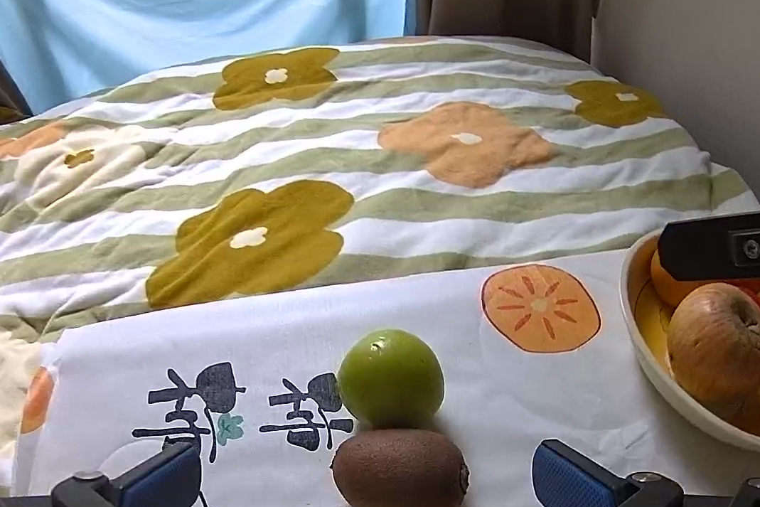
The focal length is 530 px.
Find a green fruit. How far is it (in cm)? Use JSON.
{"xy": [389, 377], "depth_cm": 26.7}
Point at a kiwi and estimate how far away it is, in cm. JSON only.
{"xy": [397, 477], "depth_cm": 24.1}
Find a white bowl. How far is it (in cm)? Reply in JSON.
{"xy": [638, 265], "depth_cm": 33.8}
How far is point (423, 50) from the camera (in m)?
1.084
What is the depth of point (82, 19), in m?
1.165
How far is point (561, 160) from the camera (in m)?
0.821
